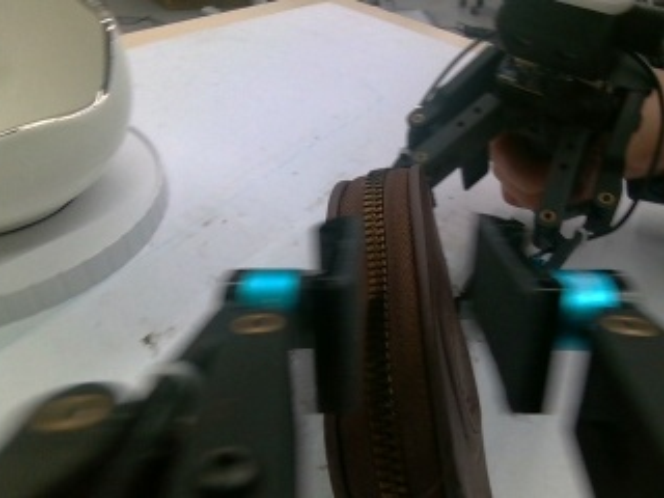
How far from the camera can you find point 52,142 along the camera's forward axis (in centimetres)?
17.6

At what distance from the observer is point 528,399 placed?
84 mm

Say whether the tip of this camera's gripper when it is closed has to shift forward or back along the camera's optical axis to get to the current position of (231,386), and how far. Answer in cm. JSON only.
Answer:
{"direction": "back", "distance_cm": 5.1}

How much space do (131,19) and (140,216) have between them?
2439mm

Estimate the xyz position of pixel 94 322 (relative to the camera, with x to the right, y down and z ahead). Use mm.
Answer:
(-98, 31, 197)

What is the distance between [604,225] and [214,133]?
0.248 meters

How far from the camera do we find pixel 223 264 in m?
0.228

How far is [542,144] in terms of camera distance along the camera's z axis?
0.641 ft

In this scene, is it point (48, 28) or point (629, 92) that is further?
point (48, 28)

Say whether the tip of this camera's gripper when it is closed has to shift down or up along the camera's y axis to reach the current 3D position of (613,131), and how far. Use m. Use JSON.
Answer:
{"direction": "up", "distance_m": 0.056}

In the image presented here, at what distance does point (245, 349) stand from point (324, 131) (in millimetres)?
287

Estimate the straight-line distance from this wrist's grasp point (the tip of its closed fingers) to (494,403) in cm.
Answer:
10.5

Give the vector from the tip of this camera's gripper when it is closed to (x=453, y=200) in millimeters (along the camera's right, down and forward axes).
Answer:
(59, -39, 178)

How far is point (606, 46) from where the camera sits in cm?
16.2

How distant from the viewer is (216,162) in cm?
29.1

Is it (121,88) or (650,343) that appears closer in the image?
(650,343)

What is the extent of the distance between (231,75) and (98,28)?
0.625ft

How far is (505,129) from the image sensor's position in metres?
0.196

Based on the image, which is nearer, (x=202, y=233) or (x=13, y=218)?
(x=13, y=218)

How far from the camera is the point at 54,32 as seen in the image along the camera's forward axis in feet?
0.739

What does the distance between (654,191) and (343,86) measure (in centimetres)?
26.2

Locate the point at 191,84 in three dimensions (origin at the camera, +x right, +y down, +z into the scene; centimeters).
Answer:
(-11.0, -13.0, 36.7)

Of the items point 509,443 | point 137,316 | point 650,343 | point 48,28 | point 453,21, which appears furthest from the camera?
point 453,21

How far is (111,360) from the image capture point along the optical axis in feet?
0.606

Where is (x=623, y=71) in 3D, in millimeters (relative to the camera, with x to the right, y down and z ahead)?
(120, -73, 174)

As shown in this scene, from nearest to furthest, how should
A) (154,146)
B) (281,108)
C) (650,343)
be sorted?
(650,343) → (154,146) → (281,108)

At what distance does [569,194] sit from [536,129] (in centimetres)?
3.6
